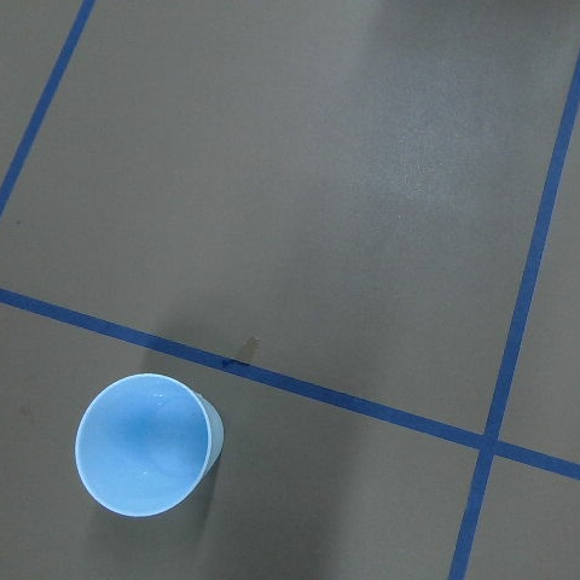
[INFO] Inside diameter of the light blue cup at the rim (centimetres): 7
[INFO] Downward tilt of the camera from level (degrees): 78
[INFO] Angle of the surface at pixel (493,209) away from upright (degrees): 90
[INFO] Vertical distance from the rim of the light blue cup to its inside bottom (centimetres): 8
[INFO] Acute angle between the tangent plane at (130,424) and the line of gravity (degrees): 6
